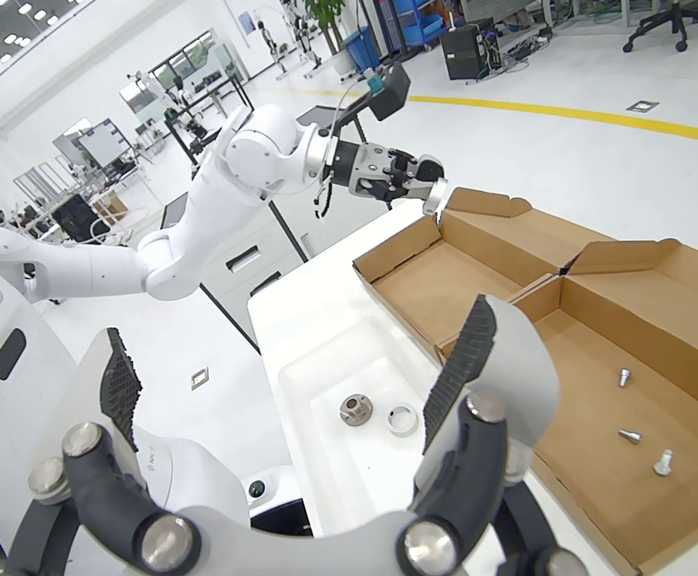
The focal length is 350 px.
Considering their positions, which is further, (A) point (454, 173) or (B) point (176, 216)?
(A) point (454, 173)

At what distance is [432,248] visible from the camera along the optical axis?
823 millimetres

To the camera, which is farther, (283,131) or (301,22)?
(301,22)

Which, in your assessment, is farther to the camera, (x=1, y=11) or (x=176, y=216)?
(x=1, y=11)

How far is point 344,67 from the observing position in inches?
188.97

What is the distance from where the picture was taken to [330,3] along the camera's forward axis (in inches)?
163.22

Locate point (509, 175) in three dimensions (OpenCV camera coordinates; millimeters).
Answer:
(955, -676, 2227)

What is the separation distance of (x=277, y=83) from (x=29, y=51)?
12.131 ft

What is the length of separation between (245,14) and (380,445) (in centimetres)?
637.3

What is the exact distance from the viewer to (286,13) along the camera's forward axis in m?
4.901

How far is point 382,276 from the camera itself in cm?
81.3

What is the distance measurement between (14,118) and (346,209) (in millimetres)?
6722

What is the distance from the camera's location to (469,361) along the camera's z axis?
0.303 feet

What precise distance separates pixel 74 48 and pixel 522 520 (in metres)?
7.155

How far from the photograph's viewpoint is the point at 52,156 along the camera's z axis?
16.612 ft

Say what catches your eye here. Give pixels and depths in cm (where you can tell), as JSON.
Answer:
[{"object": "metal ring", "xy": [437, 195]}, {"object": "grey hub", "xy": [354, 408], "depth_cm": 55.7}]

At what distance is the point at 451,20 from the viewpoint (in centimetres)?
375.2

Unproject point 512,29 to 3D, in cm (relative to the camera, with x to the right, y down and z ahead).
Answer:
(174.5, -278.3, 392.8)
